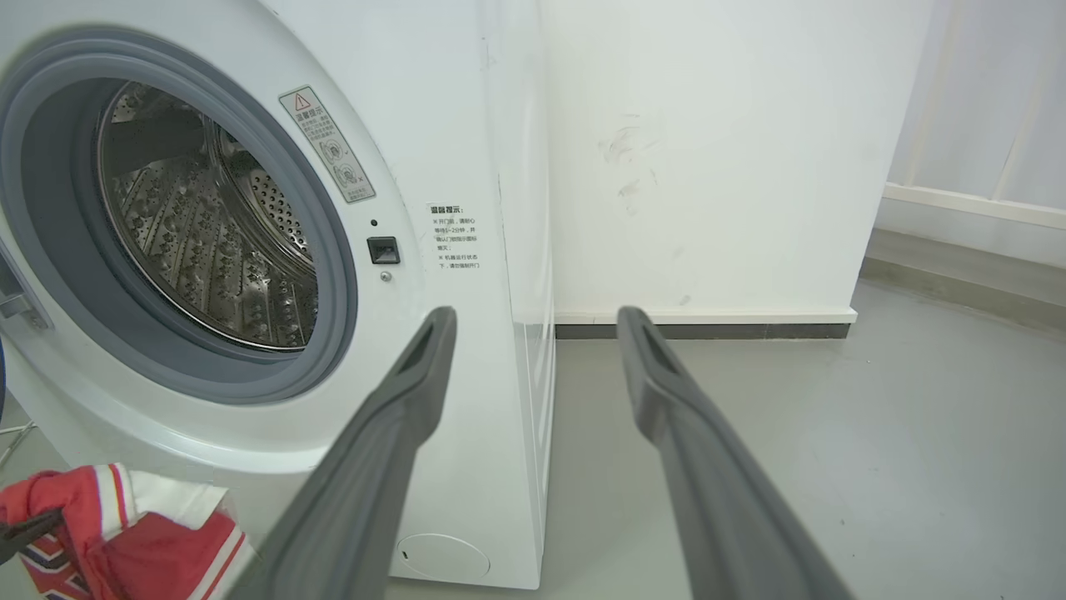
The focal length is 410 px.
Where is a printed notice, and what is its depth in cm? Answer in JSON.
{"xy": [456, 244], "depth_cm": 28.9}
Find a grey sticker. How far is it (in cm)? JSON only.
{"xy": [301, 102], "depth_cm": 27.2}
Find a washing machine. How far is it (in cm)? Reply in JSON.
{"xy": [276, 161], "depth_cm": 29.0}
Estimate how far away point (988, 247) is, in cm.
115.7
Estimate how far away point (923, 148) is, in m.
1.154
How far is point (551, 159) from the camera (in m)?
0.830
